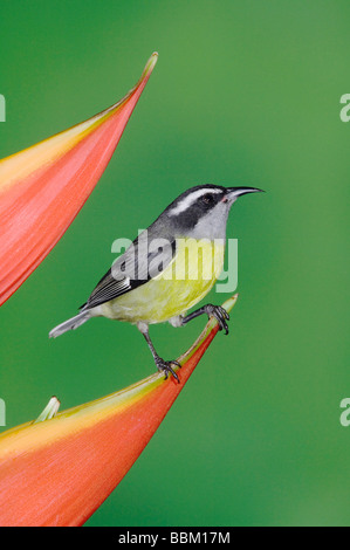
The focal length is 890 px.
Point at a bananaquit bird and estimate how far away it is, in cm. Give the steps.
Pixel: (166, 267)
Edges: (54, 337), (239, 187)
Size in pixels = sqrt((239 - 54)^2 + (337 - 187)^2) = 238 px
Real size: about 9.7 cm
Depth = focal length * real size / size in pixels = 890 * 9.7 / 238 = 36.3 cm
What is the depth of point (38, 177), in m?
0.28
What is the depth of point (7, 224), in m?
0.28
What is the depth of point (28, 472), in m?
0.29
